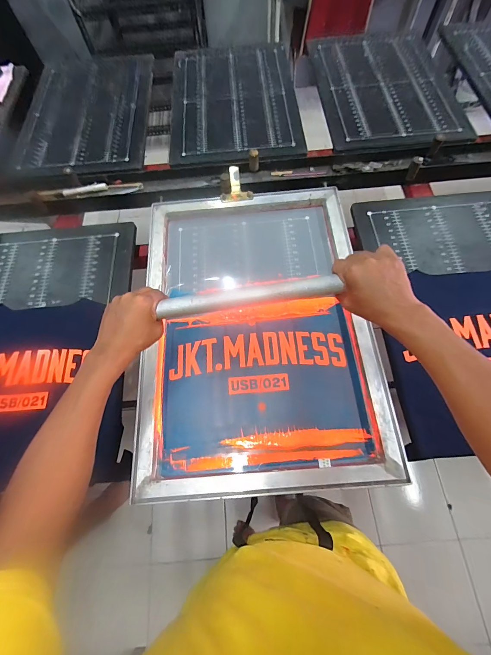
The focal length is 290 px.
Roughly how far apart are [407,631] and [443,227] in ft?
2.444

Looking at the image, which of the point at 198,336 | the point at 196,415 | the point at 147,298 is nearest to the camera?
the point at 147,298

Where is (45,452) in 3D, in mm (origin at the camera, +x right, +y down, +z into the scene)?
(-227, 142, 331)

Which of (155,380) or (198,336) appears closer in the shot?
(155,380)

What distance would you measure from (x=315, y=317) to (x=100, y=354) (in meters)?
0.420

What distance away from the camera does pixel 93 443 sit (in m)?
0.372

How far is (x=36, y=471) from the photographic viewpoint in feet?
1.053

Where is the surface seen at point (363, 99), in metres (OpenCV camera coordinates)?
(0.359, -0.692, 0.885)

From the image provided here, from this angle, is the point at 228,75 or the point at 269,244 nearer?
the point at 269,244

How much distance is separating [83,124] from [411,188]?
976 mm

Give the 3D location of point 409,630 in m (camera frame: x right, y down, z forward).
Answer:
(0.133, 0.245, 0.236)

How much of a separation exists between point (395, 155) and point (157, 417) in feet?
2.823

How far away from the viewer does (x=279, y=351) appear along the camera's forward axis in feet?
1.966

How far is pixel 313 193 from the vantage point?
2.370 feet

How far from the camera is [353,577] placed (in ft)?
1.042

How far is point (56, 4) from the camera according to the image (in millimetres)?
1535

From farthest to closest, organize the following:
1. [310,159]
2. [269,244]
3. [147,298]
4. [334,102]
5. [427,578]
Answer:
[427,578]
[334,102]
[310,159]
[269,244]
[147,298]

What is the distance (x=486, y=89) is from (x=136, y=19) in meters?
1.819

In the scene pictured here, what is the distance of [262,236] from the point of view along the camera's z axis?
707 millimetres

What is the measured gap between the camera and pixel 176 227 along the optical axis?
2.405 ft

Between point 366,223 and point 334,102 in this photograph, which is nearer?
point 366,223

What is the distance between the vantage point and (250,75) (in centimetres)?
94.8

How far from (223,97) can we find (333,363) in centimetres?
89.0
